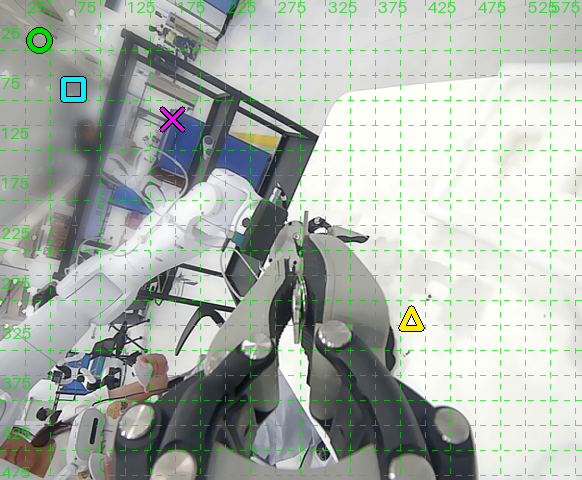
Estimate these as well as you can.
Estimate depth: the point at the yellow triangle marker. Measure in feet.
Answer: 1.4
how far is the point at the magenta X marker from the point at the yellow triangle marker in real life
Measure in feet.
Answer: 6.2
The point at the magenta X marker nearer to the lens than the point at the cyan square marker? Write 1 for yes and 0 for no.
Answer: 1
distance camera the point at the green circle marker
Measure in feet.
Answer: 16.6
